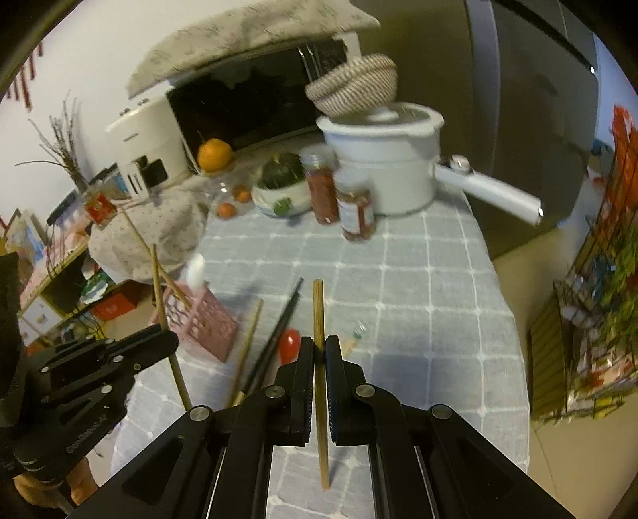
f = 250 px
i need the depth for the green squash located at (x=278, y=179)
Options: 46.7 centimeters | 66.1 centimeters
Answer:
46.7 centimeters
i need the depth for the grey checked tablecloth located at (x=419, y=288)
Options: 11.0 centimeters | 23.3 centimeters | 16.0 centimeters | 33.9 centimeters
Answer:
33.9 centimeters
i need the depth for pixel (x=350, y=380)
Options: 8.6 centimeters | 5.0 centimeters | 2.9 centimeters
Answer:
8.6 centimeters
i need the depth for the red spoon located at (x=288, y=343)
Options: 64.6 centimeters | 15.4 centimeters | 7.5 centimeters | 31.6 centimeters
Answer:
31.6 centimeters
